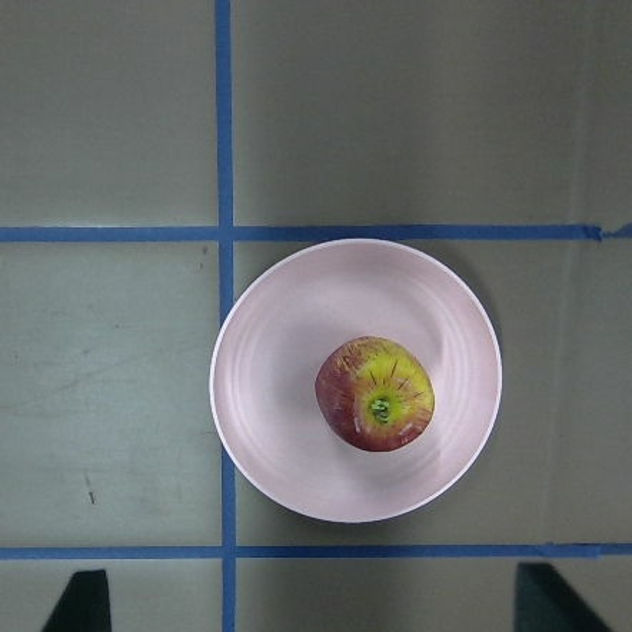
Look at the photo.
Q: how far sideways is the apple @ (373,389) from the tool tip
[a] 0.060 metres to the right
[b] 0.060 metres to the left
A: a
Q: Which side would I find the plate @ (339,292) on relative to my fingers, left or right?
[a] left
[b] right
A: b
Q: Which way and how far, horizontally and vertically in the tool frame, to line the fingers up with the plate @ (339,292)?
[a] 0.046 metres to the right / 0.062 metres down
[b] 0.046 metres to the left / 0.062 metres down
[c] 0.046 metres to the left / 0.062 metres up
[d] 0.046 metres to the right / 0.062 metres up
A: d
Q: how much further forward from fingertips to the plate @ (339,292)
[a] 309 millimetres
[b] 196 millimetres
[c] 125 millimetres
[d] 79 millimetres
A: a
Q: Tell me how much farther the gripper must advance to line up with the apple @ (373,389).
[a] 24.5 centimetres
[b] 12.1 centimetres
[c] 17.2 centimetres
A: a
